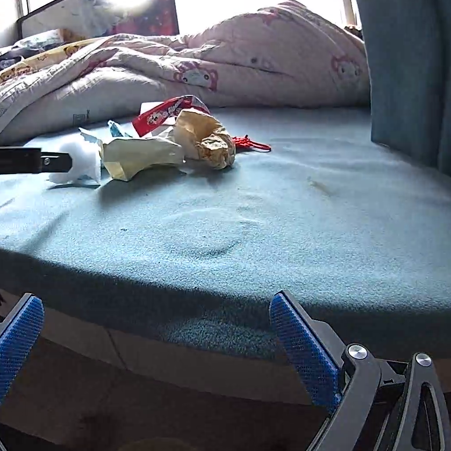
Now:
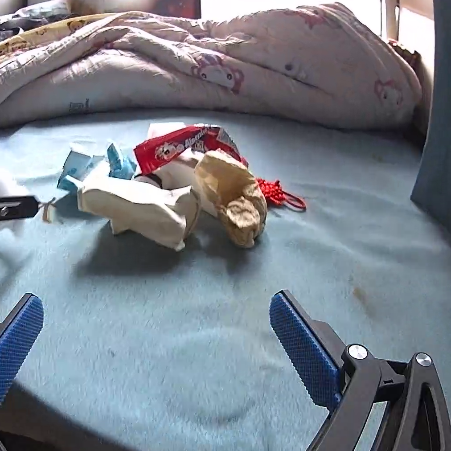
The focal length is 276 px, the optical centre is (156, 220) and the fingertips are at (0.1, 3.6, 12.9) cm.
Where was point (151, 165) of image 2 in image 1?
[145, 129]
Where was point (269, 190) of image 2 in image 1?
[239, 140]
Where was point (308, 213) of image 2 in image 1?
[272, 151]
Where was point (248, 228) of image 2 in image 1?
[219, 152]
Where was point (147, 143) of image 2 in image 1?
[140, 116]
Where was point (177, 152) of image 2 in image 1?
[163, 118]
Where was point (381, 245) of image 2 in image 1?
[338, 162]
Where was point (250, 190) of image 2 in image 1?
[218, 131]
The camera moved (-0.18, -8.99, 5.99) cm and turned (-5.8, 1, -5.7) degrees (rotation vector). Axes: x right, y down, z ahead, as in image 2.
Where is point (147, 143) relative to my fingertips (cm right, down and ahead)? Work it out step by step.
Match in image 1: (140, 116)
Lens distortion: too large to triangulate
Depth by eye ≈ 24.1 cm
Right of the camera ≈ -0.7 cm
Down from the camera ≈ -6.9 cm
Offset = (right, down, depth) − fingertips = (-0.7, -6.9, 24.1) − (0.1, 3.6, 12.9) = (-0.8, -10.5, 11.2) cm
Between the fingers? no
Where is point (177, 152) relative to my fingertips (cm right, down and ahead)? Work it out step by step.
Match in image 1: (163, 118)
Lens distortion: too large to triangulate
Depth by eye ≈ 23.3 cm
Right of the camera ≈ 1.9 cm
Down from the camera ≈ -5.9 cm
Offset = (right, down, depth) − fingertips = (1.9, -5.9, 23.3) − (0.1, 3.6, 12.9) = (1.8, -9.5, 10.4) cm
Between the fingers? no
